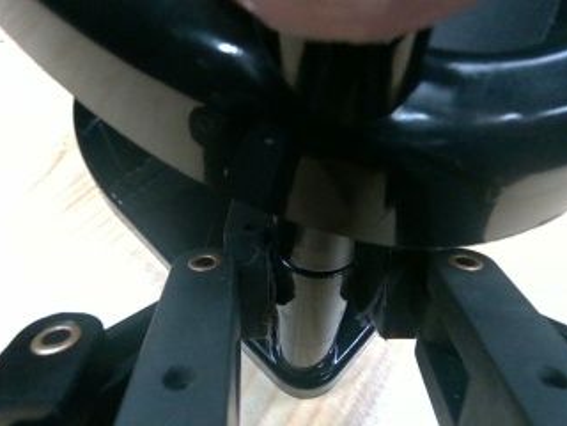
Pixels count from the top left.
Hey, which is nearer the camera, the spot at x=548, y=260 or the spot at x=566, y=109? the spot at x=566, y=109
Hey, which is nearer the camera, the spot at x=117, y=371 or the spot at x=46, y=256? the spot at x=117, y=371
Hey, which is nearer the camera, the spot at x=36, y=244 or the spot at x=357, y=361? the spot at x=357, y=361
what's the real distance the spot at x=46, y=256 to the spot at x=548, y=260 19.6 centimetres
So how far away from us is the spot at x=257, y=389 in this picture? 11.8 centimetres
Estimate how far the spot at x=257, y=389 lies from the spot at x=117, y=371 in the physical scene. 6.7 centimetres
